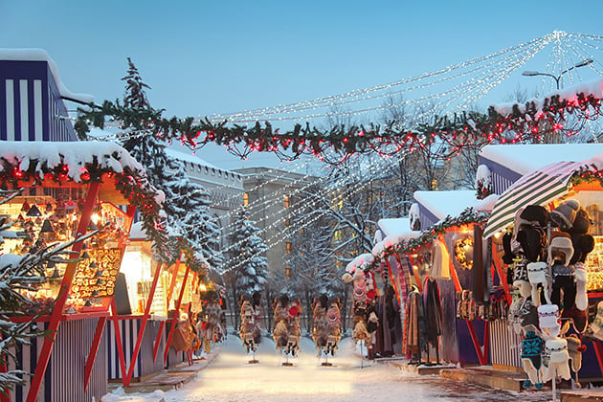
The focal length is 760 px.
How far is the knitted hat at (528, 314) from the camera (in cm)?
865.6
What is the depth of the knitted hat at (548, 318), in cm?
815.6
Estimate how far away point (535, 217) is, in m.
8.516
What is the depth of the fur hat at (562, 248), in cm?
854.7
